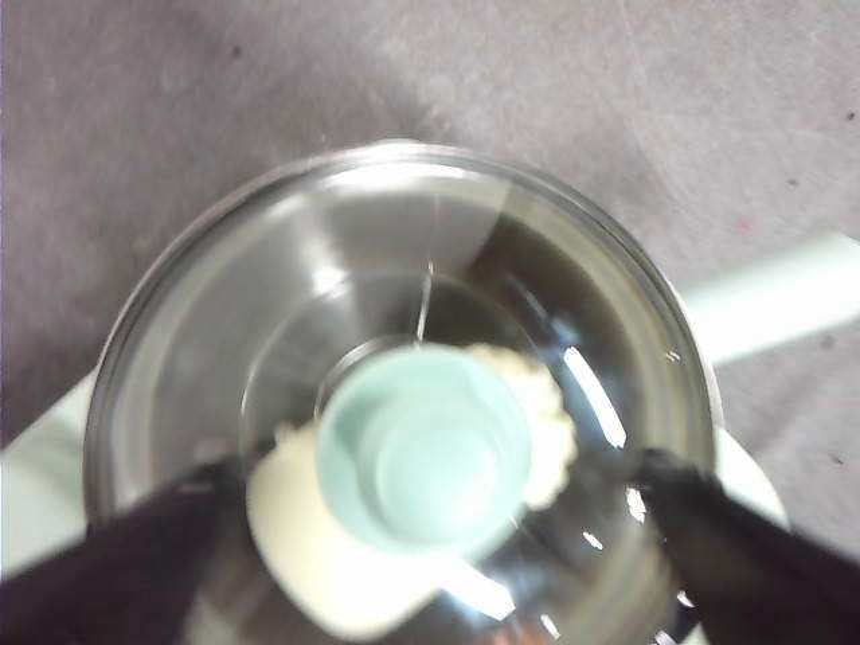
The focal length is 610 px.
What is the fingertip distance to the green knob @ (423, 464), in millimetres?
14 millimetres.
